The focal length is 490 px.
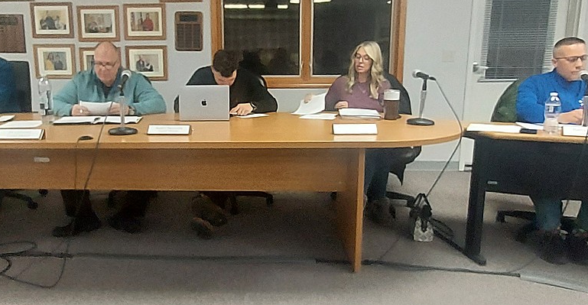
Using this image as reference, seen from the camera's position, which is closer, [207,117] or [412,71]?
[207,117]

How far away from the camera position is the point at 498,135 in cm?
219

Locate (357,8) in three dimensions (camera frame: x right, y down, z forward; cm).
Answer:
(51, -118, 404)

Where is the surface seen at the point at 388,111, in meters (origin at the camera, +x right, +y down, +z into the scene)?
(0.46, -0.21, 2.49)

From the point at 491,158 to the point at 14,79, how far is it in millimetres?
2669

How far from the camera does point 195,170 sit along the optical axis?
7.24ft

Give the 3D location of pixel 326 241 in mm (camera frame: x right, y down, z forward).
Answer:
(163, 458, 2558)

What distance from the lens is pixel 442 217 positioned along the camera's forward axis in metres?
3.01

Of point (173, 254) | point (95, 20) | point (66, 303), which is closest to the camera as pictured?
point (66, 303)

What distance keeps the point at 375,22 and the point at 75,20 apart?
2.46m

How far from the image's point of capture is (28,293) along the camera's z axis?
1948 mm

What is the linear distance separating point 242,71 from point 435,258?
151 cm

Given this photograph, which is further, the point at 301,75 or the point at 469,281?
the point at 301,75

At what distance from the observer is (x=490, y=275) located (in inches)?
89.6

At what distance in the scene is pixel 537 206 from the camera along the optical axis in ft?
8.62

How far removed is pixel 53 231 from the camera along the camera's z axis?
2584mm

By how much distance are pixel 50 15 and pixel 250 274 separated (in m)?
2.95

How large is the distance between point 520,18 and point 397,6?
964 millimetres

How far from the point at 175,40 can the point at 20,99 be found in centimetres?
141

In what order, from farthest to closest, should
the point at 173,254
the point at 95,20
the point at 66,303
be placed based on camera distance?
1. the point at 95,20
2. the point at 173,254
3. the point at 66,303

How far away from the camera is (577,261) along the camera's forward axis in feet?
8.00

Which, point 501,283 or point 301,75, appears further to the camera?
point 301,75

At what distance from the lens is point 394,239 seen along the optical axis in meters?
2.65
